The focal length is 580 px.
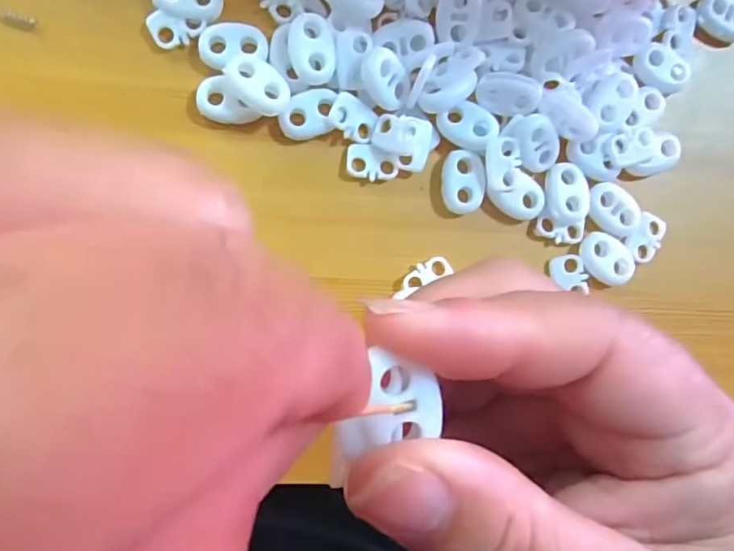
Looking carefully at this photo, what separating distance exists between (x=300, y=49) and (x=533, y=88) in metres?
0.08

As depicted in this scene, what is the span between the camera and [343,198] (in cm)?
20.1

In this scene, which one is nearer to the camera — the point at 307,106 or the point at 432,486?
the point at 432,486

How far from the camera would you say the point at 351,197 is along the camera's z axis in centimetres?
20.1

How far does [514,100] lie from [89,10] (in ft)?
0.47

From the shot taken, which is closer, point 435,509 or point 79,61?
point 435,509

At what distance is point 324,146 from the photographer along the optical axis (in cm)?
20.1

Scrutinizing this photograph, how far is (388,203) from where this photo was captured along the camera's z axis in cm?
20.3

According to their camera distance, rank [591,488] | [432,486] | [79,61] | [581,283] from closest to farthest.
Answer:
1. [432,486]
2. [591,488]
3. [79,61]
4. [581,283]

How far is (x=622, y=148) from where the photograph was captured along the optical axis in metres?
0.21

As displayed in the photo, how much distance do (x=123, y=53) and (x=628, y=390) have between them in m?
0.18

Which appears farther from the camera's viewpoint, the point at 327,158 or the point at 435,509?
the point at 327,158

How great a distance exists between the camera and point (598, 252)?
209 millimetres

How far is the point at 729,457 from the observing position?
10.5 centimetres

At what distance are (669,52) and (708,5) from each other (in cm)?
2.3

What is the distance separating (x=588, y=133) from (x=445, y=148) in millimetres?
50

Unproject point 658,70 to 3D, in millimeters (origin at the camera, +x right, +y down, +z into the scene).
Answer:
(108, -76, 213)

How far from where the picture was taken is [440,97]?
0.643 feet

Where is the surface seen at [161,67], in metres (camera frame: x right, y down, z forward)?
(-0.069, -0.069, 0.193)

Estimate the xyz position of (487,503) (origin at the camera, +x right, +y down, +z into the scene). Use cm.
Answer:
(2.0, 3.8, 9.5)

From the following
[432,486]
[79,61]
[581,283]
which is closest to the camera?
[432,486]

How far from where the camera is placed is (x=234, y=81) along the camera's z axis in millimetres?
184
